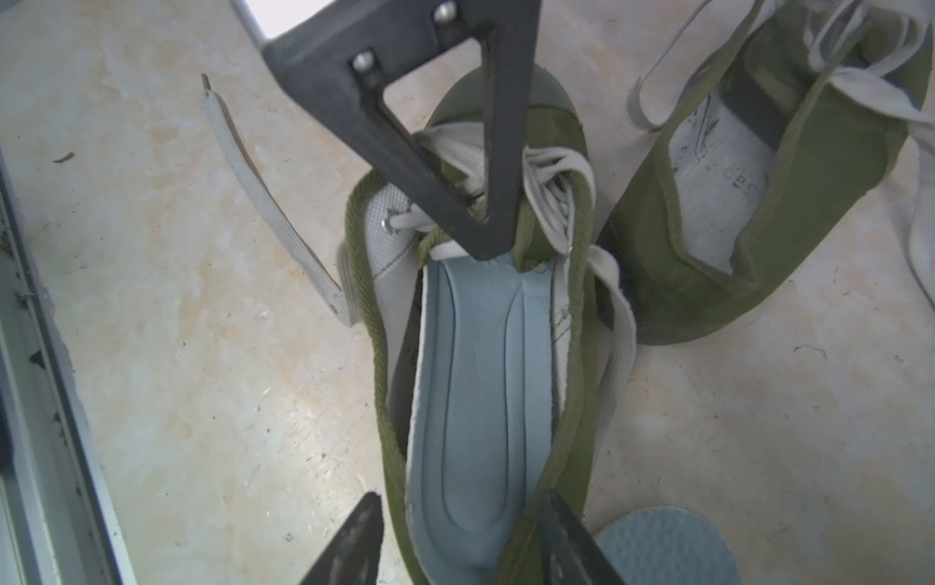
Determine the left-right offset of the light-blue insole at pixel (482, 301) from the fingertips. Report lengths in cm. -> Right by 0.7 cm.
How much reach is still needed along the approach axis to get level with the light-blue insole at pixel (482, 301)? Report lengths in cm. -> Approx. 6.8 cm.
